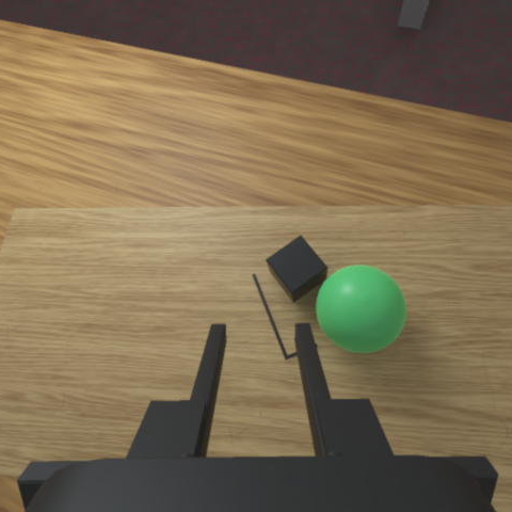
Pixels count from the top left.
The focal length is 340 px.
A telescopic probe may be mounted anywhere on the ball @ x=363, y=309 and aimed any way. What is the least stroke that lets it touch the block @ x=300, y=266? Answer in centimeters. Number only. 0.7
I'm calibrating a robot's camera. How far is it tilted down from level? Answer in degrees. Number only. 68
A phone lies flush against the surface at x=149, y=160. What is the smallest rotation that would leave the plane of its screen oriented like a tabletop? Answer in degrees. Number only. 0
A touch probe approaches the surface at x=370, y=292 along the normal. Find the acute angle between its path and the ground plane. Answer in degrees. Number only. 80
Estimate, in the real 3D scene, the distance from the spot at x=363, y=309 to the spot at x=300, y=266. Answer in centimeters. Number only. 6.6
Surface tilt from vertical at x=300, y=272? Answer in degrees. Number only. 90
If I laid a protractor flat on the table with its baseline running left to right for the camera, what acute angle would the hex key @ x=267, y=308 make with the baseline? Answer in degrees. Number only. 69
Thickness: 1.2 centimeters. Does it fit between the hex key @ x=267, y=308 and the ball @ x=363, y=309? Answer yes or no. Yes
